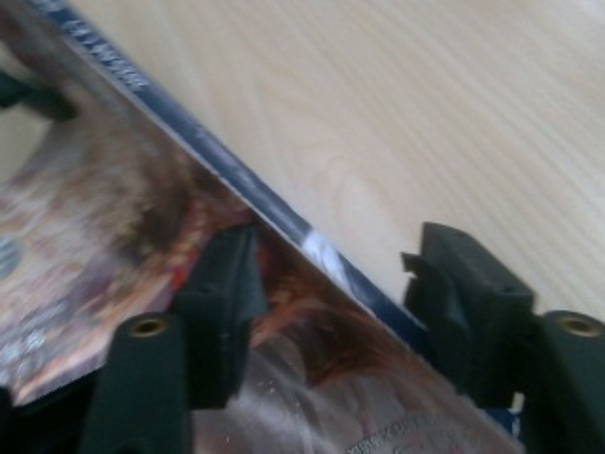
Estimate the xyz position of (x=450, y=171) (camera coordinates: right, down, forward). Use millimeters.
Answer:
(77, -29, 215)

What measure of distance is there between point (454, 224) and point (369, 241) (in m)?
0.043

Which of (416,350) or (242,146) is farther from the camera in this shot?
(242,146)

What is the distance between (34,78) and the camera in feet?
0.497

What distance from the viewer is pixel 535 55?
0.260m

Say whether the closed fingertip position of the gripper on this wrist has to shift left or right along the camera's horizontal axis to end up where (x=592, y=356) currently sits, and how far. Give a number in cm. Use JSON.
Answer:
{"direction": "right", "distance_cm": 3.5}

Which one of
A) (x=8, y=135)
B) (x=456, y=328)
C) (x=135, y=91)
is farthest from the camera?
(x=8, y=135)

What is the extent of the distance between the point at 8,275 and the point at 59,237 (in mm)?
27

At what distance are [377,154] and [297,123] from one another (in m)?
0.049

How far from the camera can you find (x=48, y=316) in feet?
0.579

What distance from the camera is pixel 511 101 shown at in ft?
0.789

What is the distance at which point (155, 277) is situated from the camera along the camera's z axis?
184mm

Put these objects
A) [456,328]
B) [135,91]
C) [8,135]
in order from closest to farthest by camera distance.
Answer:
[456,328]
[135,91]
[8,135]

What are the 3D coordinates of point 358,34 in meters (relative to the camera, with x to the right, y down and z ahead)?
(0.037, -0.127, 0.272)

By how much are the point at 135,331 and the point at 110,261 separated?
138mm

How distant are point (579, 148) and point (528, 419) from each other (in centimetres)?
20.5

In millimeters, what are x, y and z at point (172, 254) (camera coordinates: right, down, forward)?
(-60, 13, 188)

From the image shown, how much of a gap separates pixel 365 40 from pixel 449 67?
56 mm

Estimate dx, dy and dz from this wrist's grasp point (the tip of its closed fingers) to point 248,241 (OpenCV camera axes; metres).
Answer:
(-0.020, -0.005, -0.015)

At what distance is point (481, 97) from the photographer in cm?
24.2

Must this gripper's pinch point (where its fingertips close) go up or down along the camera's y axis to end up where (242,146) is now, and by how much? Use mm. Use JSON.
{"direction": "up", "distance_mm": 53}

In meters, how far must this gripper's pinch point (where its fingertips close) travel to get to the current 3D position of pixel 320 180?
0.104

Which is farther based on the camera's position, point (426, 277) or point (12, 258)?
point (12, 258)

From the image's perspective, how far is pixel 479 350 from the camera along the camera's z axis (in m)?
0.073

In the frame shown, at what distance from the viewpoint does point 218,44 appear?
0.270m

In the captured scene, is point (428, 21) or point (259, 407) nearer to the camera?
point (259, 407)

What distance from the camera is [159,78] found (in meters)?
0.255
